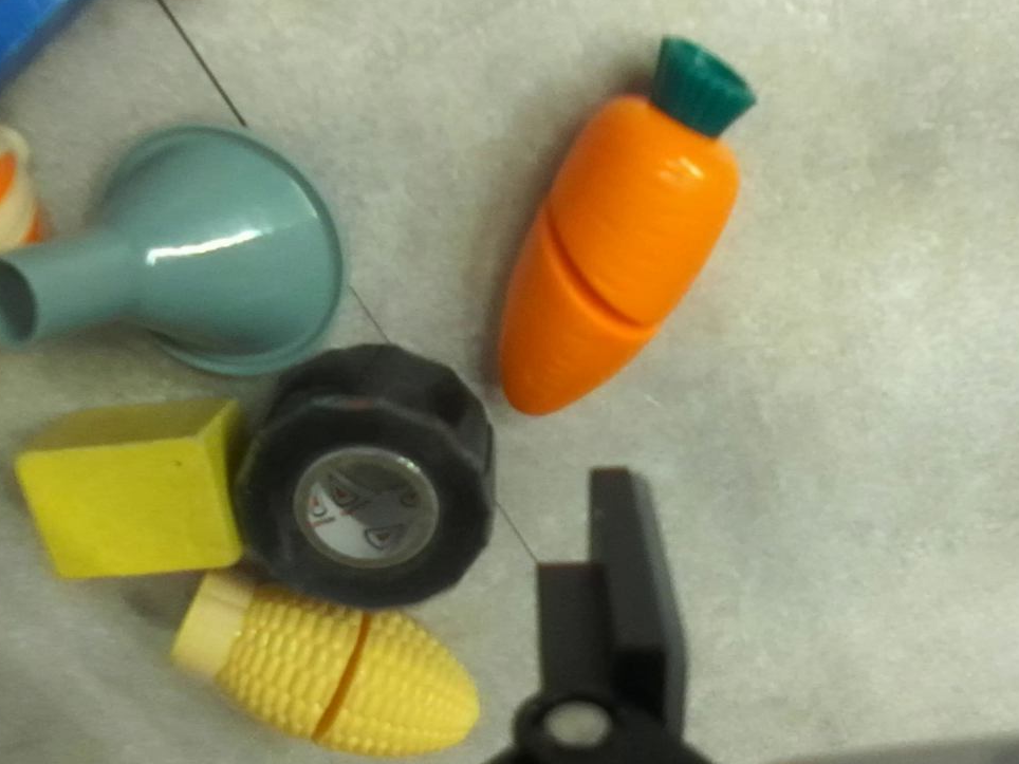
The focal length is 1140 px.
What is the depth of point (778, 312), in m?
0.258
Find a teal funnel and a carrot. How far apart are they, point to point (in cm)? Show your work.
Teal funnel: at (203, 257), depth ≈ 22.0 cm
Carrot: at (640, 201), depth ≈ 21.2 cm
Offset in the image plane ≈ 8.4 cm
Depth offset = 22.0 - 21.2 = 0.8 cm
Total distance = √(offset in the image plane² + depth offset²) = √(8.4² + 0.8²) = 8.4 cm
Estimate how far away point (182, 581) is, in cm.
29.2
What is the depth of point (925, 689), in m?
0.318
